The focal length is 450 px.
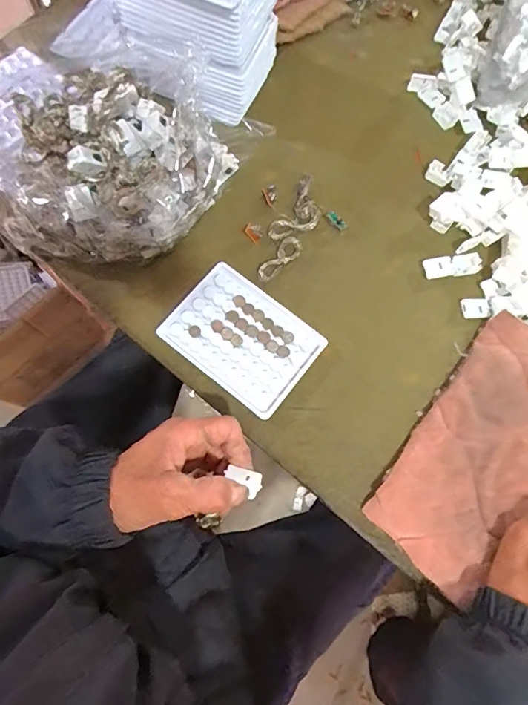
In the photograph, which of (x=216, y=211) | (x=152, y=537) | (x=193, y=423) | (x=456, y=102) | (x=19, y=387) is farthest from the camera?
(x=19, y=387)

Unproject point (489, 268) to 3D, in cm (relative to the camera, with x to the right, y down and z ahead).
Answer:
(22.8, -8.5, 45.7)

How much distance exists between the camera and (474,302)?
0.444 metres

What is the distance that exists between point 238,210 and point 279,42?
9.21 inches

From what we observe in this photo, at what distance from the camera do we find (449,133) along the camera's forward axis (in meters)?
0.508

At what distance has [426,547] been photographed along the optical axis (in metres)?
0.372

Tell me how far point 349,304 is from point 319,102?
0.247 m

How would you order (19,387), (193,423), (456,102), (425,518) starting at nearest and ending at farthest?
(193,423) → (425,518) → (456,102) → (19,387)

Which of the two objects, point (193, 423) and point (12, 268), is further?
point (12, 268)

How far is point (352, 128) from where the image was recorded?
513 mm

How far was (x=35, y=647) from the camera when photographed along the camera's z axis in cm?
22.2

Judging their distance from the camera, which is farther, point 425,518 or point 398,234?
point 398,234

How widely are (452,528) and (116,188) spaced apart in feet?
1.314

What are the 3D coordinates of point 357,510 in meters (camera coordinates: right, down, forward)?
(0.080, 0.135, 0.388)

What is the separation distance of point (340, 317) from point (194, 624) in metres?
0.308

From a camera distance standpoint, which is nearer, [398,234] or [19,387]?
[398,234]

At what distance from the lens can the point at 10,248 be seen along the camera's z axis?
120.0cm

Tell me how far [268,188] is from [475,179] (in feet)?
0.707

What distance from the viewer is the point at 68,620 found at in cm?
24.8

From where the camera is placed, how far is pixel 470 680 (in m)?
0.298

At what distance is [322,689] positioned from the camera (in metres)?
0.982

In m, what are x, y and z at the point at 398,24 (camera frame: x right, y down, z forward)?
(0.166, -0.404, 0.557)

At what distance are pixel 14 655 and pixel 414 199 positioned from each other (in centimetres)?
49.6
